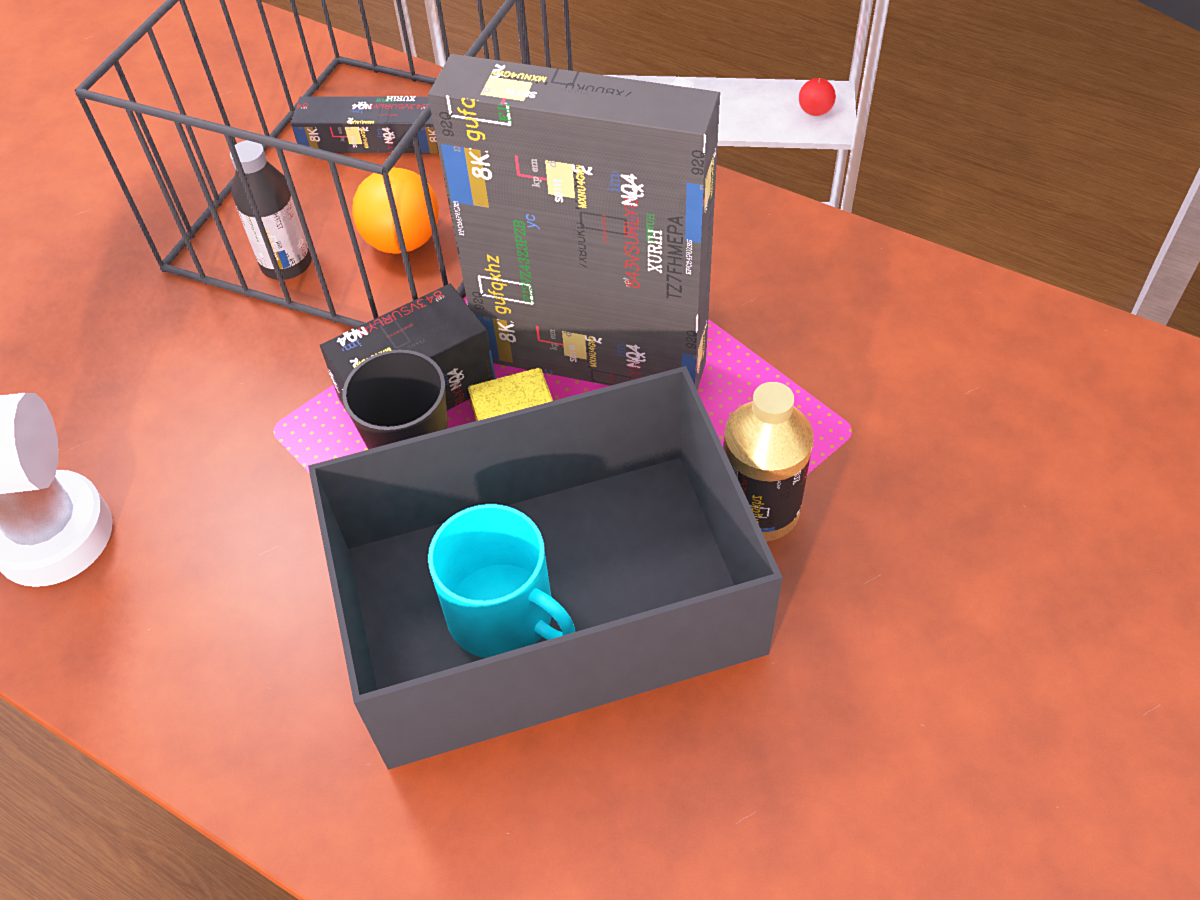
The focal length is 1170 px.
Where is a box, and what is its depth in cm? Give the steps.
Position in the image: (581, 215)
Opposite edges: (451, 215), (712, 229)
Span in pixels = √((712 − 451)² + (229 − 215)²) = 261 px
Actual span ≈ 21.0 cm
Depth = focal length × actual span ÷ span in pixels = 1170 × 21.0 ÷ 261 = 94.1 cm
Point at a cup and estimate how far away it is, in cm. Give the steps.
Position in the image: (395, 397)
Opposite edges: (346, 408), (444, 382)
Span in pixels = √((444 − 346)² + (408 − 382)²) = 101 px
Actual span ≈ 8.1 cm
Depth = focal length × actual span ÷ span in pixels = 1170 × 8.1 ÷ 101 = 93.8 cm
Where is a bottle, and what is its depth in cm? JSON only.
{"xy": [271, 213], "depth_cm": 109.4}
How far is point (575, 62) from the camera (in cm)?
286.3
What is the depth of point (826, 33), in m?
2.891
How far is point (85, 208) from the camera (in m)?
1.234
